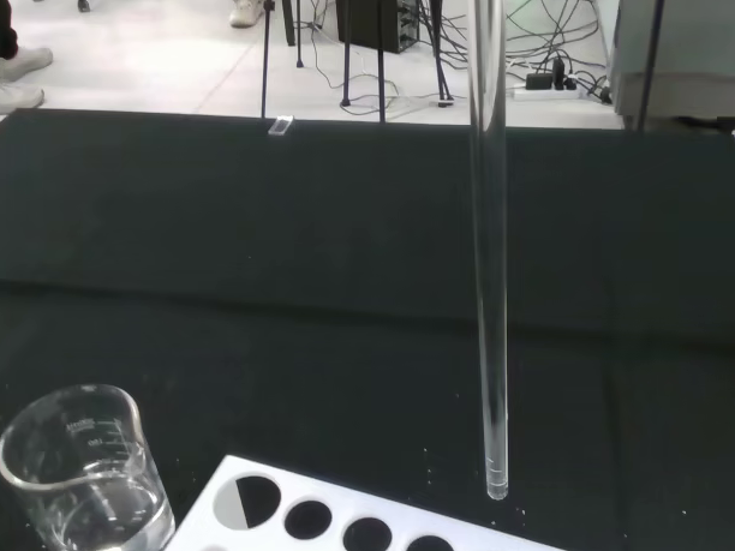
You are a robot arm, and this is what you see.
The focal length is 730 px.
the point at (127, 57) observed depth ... 299.2 cm.
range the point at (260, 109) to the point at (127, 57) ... 78.2 cm.
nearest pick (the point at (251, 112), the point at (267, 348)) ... The point at (267, 348).
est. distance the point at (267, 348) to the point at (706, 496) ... 31.0 cm.
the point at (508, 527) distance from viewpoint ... 42.5 cm.
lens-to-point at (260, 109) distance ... 257.4 cm.
